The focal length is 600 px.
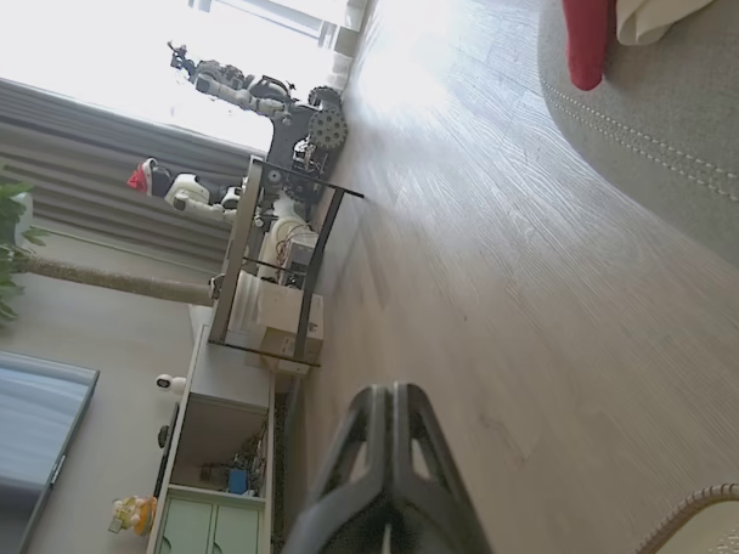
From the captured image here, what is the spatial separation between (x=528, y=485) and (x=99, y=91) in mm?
3977

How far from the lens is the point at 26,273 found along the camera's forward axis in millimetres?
3493

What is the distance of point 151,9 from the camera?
3780mm

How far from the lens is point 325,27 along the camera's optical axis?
3.81 meters

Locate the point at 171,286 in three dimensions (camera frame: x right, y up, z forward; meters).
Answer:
(-1.065, -0.056, 3.274)

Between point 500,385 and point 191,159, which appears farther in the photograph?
point 191,159

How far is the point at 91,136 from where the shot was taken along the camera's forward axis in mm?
3879

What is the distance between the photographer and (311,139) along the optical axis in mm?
3338

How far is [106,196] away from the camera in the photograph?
13.159 feet

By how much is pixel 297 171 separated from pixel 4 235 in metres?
1.81

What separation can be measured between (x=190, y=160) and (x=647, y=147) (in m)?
3.96

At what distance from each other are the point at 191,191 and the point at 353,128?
101.2 centimetres

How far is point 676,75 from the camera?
229 millimetres

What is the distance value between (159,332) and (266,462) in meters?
1.40

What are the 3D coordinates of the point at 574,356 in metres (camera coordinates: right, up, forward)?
(0.287, -0.113, 0.833)

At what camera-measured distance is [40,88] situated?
3911mm

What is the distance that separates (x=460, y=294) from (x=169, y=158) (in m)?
3.15

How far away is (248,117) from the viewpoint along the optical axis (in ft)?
13.14

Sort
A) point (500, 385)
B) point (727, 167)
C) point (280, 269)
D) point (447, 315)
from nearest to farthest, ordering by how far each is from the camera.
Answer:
point (727, 167) → point (500, 385) → point (447, 315) → point (280, 269)

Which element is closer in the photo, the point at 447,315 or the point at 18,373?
the point at 447,315

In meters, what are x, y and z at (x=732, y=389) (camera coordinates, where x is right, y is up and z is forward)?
(0.353, -0.110, 0.570)

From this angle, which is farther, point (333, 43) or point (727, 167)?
point (333, 43)

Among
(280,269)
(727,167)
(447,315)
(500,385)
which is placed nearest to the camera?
(727,167)
